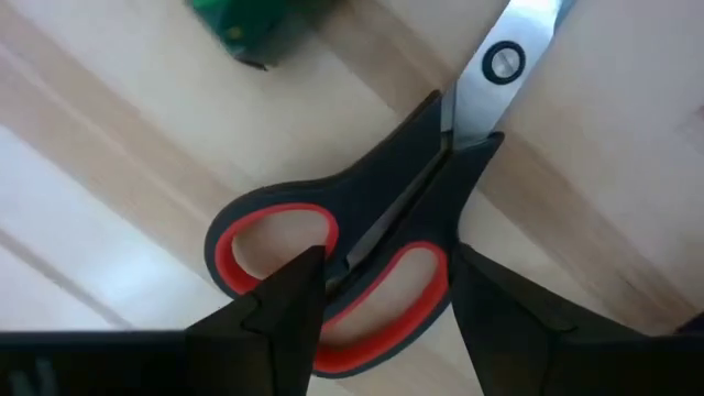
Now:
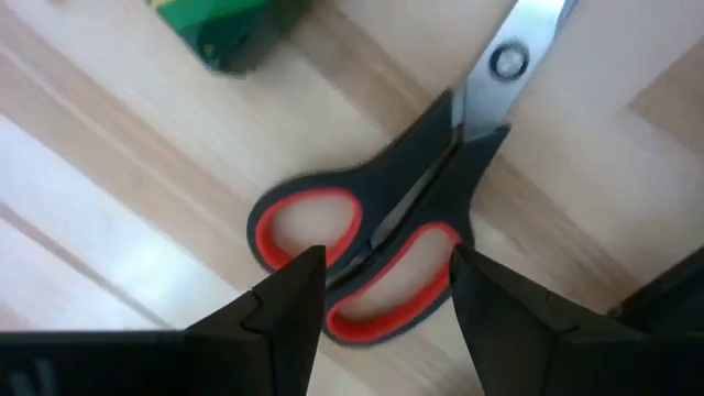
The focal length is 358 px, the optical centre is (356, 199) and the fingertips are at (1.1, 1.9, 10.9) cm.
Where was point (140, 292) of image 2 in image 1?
[120, 302]
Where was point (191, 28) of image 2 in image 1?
[214, 5]
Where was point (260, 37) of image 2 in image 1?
[288, 28]
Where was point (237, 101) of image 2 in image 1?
[254, 97]
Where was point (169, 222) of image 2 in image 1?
[165, 230]
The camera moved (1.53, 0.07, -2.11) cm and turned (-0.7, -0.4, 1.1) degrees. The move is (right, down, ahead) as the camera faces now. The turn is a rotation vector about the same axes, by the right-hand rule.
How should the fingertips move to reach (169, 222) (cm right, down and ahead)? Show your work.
In image 1: (165, 230)
Lens distortion: small
With the camera's turn undone = (165, 230) rotated by (0.7, 0.4, -1.1) degrees = (169, 229)
Shift in y = 229 - 222 = 7 px, too small to triangulate
Estimated depth ≈ 14.5 cm
Right of the camera = (x - centre x) * depth / focal length = (169 - 356) * 14.5 / 358 = -7.6 cm
Down from the camera = (y - centre y) * depth / focal length = (222 - 199) * 14.5 / 358 = 0.9 cm
Offset = (right, down, depth) - fingertips = (-7.6, 0.9, 14.5) - (1.1, 1.9, 10.9) = (-8.7, -1.0, 3.6) cm
Is that point where the fingertips would close? no
